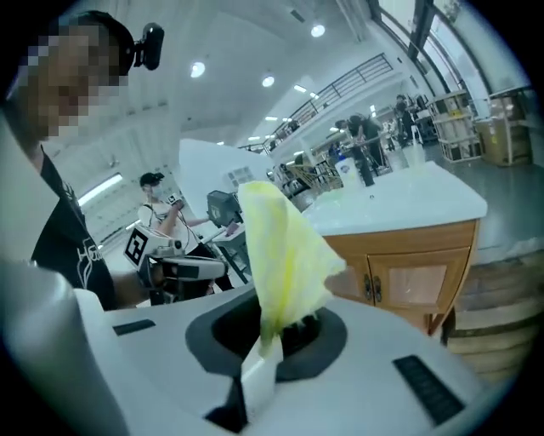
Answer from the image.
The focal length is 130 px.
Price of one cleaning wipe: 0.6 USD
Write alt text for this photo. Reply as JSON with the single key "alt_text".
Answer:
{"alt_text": "Fisheye view of a gripper holding a yellow cloth in a large, bright indoor space with people in the background."}
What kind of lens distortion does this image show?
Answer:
Wide-angle fisheye, with dark corners
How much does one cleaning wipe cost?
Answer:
One cleaning wipe costs 0.6 USD.
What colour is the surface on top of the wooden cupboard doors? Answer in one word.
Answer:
White
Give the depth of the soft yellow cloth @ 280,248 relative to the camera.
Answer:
8.3 cm
